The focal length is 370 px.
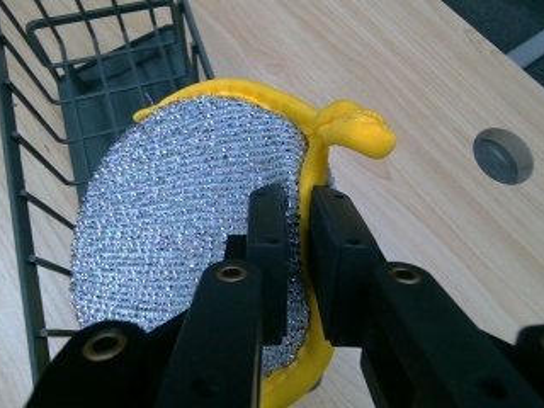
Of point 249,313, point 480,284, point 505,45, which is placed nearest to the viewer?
point 249,313

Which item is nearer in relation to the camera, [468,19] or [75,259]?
[75,259]

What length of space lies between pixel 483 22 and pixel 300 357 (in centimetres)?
146.7

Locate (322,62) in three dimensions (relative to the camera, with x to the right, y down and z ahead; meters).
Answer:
(0.041, -0.116, 0.301)

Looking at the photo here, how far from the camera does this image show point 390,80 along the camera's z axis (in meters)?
0.303

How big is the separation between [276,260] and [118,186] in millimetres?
66

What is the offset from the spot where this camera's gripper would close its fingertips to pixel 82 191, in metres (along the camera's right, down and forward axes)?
(-0.132, -0.015, 0.128)

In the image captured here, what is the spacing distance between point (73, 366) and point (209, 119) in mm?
75

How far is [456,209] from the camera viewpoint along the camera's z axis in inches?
10.65

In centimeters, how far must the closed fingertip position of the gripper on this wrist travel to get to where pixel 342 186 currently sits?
16.1

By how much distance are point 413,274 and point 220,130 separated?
0.214 ft

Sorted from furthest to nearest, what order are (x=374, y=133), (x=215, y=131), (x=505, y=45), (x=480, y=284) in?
(x=505, y=45), (x=480, y=284), (x=215, y=131), (x=374, y=133)

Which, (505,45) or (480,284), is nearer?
(480,284)

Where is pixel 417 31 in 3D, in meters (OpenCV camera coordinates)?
(0.127, -0.151, 0.324)

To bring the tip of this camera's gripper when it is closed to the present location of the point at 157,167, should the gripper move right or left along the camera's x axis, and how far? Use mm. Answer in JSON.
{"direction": "left", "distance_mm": 42}

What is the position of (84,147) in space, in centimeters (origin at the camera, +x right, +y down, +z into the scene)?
(-12.3, -3.7, 23.8)

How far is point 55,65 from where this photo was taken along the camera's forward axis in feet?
0.728

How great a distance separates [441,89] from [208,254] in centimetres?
27.9

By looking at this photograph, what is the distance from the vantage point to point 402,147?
0.283 meters

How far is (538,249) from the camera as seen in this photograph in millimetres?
267

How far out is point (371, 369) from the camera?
7.3cm

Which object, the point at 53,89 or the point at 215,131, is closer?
the point at 215,131

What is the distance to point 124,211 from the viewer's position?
0.113 metres

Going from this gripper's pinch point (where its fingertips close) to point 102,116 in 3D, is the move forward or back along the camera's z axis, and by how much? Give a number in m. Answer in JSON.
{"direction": "forward", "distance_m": 0.134}

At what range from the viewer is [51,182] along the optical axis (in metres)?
0.246

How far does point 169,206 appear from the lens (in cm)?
10.8

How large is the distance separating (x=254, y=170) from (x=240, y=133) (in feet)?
0.039
